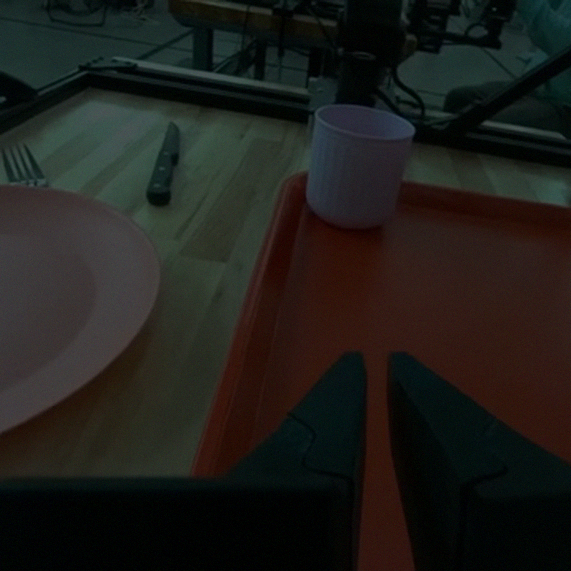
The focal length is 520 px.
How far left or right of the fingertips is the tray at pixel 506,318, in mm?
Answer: right: 121
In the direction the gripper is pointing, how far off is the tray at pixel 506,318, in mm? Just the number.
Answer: 266
